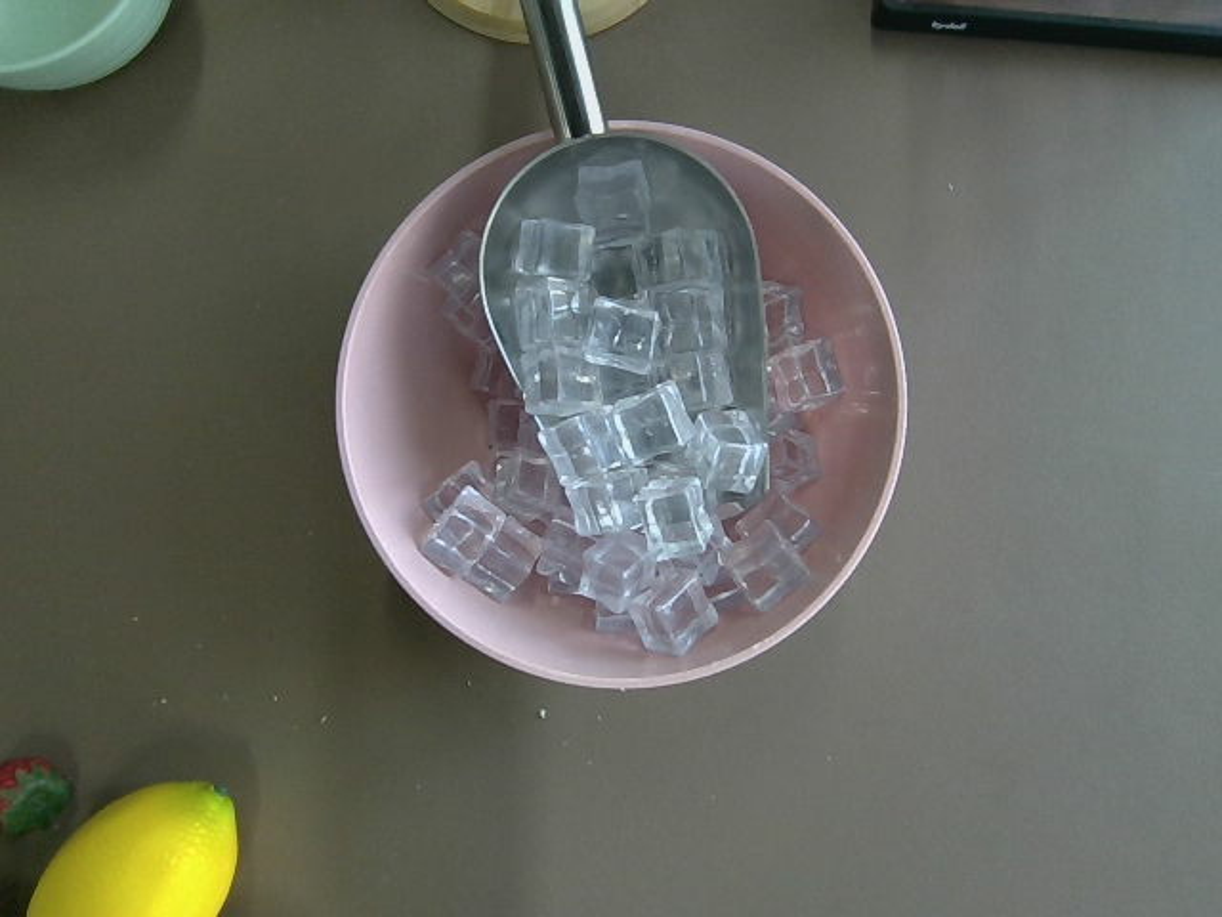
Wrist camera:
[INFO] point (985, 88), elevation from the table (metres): 0.000
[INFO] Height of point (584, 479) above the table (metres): 0.084
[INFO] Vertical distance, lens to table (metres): 0.403
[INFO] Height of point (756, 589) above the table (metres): 0.073
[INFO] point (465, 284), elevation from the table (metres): 0.063
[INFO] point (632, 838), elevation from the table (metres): 0.000
